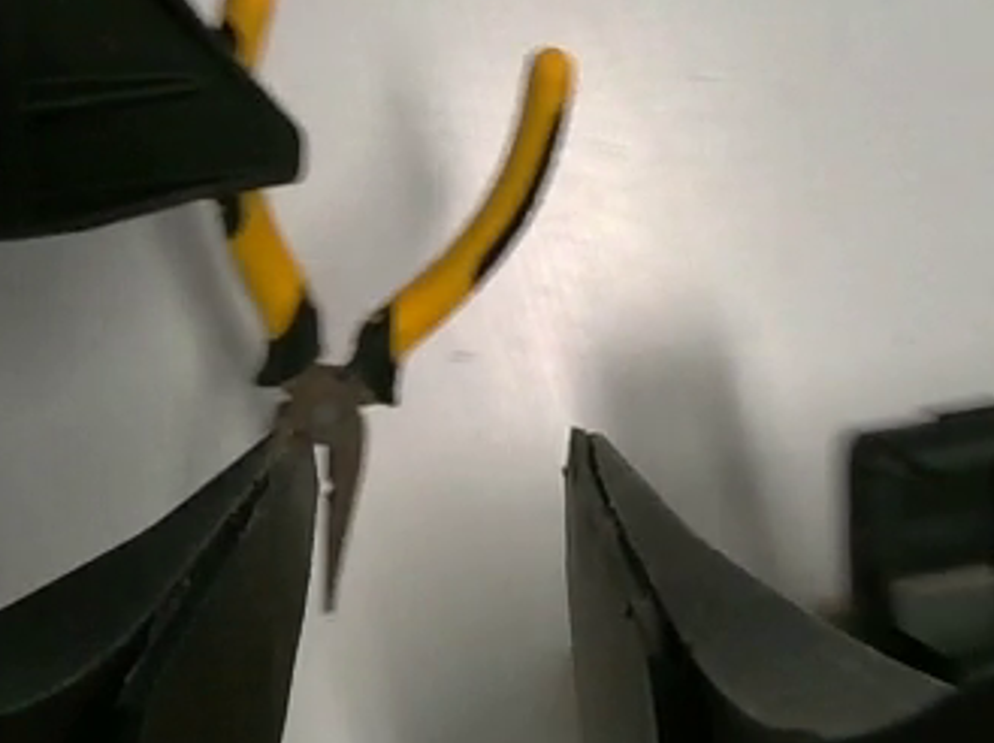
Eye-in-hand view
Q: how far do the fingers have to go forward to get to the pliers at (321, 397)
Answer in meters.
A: The forward offset of the pliers at (321, 397) from the gripper's fingertips along the gripper's axis is 0.092 meters.
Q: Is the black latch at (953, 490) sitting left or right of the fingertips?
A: From the hand's current position, the black latch at (953, 490) is to the right.
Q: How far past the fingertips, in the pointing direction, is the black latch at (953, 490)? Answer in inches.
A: Moving straight along its axis, the tool tip reaches the level of the black latch at (953, 490) after 2.1 inches.
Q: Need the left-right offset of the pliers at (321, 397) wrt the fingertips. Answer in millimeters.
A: Lining my fingers up with the pliers at (321, 397) takes a sideways move of 36 millimeters left.
